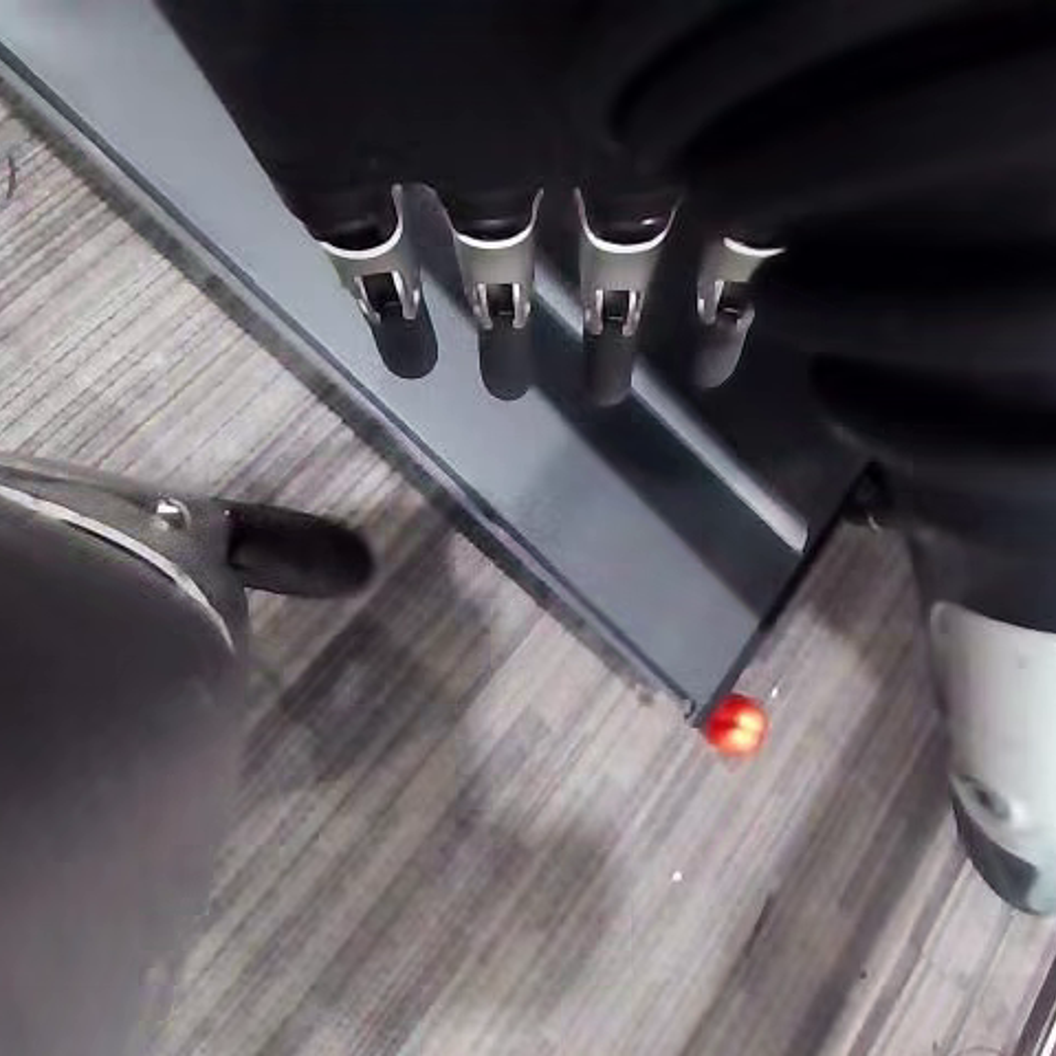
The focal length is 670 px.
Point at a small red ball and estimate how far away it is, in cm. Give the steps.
Location: (735, 724)
Endpoints: (724, 752), (751, 697)
Size in pixels = √((751 − 724)² + (752 − 697)²) = 61 px
Real size ≈ 5.9 cm
Distance from the camera = focal length × real size / size in pixels = 670 × 5.9 / 61 = 64.8 cm
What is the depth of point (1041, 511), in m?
0.07
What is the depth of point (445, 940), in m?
0.58
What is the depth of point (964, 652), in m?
0.10
